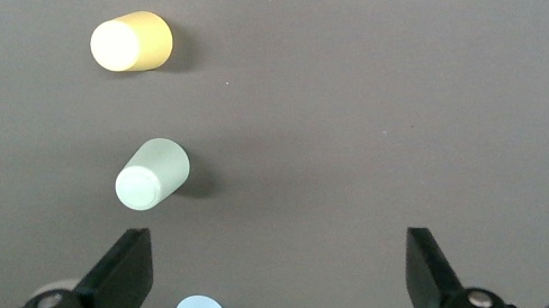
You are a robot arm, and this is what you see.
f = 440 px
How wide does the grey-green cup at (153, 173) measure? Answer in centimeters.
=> 6.5 cm
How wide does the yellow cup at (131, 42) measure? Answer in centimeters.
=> 10.4 cm
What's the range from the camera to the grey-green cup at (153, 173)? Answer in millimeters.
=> 510 mm
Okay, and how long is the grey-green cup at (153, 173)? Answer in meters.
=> 0.106 m
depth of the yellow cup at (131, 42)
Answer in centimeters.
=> 48.1 cm
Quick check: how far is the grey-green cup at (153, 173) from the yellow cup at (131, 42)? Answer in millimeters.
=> 155 mm
